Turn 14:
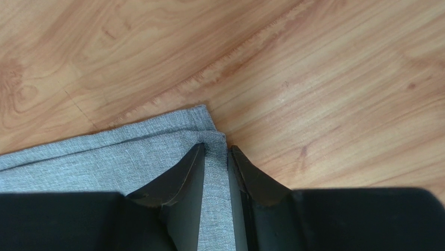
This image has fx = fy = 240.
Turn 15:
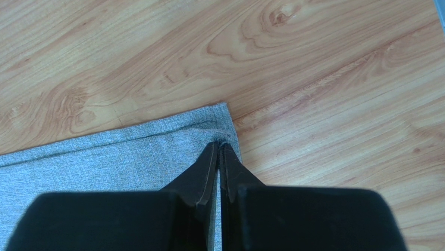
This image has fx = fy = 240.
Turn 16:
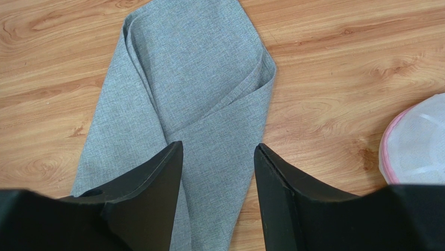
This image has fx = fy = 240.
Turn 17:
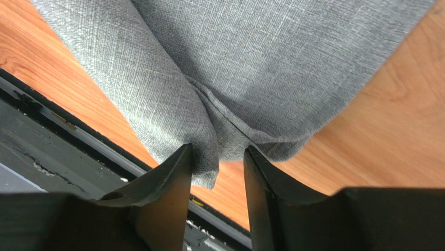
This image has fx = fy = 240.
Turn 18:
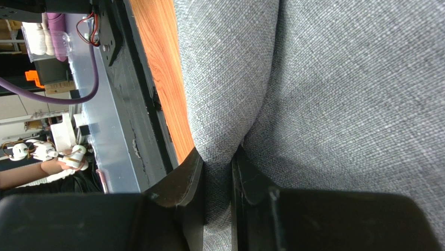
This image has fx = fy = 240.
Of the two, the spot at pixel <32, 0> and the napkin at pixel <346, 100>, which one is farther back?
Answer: The spot at pixel <32, 0> is further.
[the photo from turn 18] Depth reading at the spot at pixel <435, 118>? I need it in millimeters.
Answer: Roughly 73 mm from the viewpoint.
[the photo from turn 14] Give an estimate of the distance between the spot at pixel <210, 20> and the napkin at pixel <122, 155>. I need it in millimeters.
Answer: Around 101 mm, point to point.
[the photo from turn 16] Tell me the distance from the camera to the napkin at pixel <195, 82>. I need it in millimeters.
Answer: About 299 mm from the camera.
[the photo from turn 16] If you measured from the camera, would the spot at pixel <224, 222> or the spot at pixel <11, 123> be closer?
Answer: The spot at pixel <224, 222>, by the look of it.
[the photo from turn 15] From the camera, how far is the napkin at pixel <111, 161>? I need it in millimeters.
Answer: Somewhere near 174 mm.
